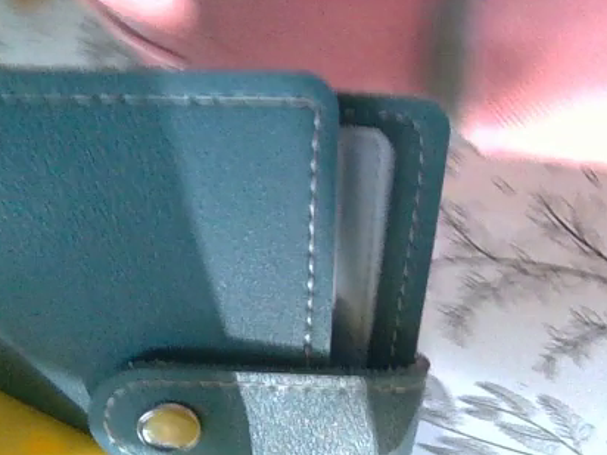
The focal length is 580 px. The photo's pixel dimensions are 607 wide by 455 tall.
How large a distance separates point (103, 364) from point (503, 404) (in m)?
0.125

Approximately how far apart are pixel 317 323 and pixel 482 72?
12.1 centimetres

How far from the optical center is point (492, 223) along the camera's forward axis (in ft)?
0.563

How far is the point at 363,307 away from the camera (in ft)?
0.282

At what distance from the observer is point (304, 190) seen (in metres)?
0.075

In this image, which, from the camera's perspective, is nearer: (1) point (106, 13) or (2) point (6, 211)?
(2) point (6, 211)

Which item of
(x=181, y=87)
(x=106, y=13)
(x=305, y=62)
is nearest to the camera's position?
(x=181, y=87)

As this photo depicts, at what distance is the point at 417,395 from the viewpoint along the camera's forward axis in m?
0.087

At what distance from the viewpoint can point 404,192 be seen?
0.266ft

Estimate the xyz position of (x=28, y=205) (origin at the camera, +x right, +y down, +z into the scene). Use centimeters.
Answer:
(-3.6, -0.3, 7.7)

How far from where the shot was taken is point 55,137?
2.89 inches

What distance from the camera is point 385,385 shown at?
84 millimetres

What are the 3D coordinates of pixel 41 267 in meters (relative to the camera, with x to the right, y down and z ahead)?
(-0.036, 0.006, 0.080)

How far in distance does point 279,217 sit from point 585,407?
0.123 m

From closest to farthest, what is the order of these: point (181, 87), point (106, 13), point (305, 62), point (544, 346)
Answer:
1. point (181, 87)
2. point (544, 346)
3. point (305, 62)
4. point (106, 13)

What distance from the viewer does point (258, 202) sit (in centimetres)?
7.6

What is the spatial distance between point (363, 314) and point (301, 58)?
142 millimetres

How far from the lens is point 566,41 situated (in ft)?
0.529

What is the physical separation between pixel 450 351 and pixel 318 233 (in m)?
0.116

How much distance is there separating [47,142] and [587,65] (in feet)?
0.467

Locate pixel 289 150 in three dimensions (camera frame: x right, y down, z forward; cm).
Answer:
(-0.2, -0.9, 7.3)

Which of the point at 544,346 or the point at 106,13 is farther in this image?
the point at 106,13

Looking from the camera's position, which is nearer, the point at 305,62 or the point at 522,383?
the point at 522,383
